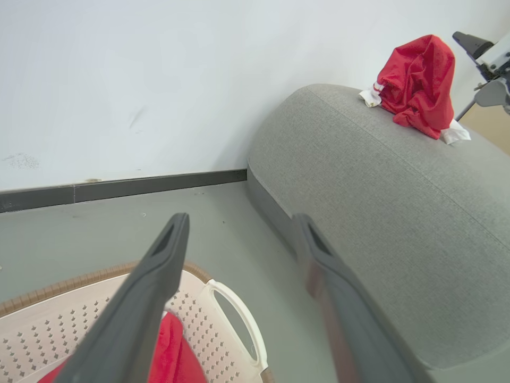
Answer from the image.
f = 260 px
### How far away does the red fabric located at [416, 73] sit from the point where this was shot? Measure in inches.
16.7 inches or so.

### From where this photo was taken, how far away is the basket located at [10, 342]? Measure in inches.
That's 9.5 inches.

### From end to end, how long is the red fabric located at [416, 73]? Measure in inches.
Around 5.7 inches, longest side.

